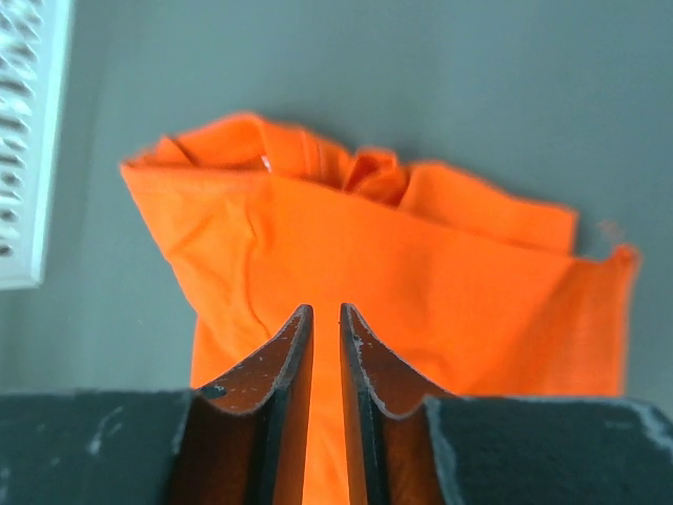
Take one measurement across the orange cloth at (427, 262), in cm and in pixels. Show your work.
True size: about 21.2 cm
Edge pixels: (196, 340), (576, 213)
Size in pixels = sqrt((576 - 196)^2 + (340 - 213)^2) = 401 px
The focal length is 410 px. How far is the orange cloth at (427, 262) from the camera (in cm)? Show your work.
Distance = focal length * true size / size in pixels = 410 * 21.2 / 401 = 21.7 cm
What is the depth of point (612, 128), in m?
0.179
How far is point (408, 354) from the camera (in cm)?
18.3
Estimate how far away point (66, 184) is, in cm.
28.6
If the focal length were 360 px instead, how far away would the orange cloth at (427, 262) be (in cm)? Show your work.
Distance = focal length * true size / size in pixels = 360 * 21.2 / 401 = 19.0 cm
